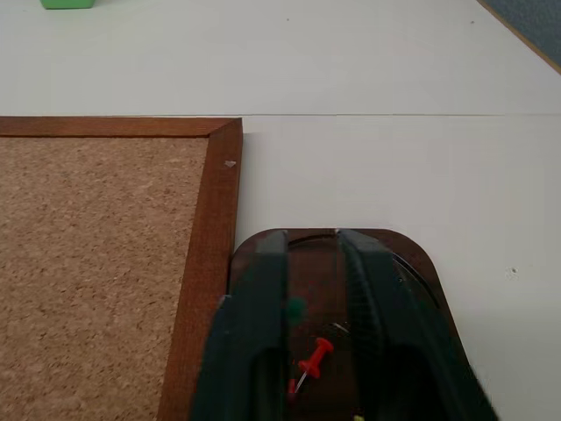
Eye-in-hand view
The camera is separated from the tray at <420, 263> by 15.0 cm.
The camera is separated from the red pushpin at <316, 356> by 12.2 cm.
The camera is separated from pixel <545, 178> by 20.5 cm.
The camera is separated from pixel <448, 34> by 33.0 cm.
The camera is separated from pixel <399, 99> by 25.4 cm.
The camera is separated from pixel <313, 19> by 33.9 cm.
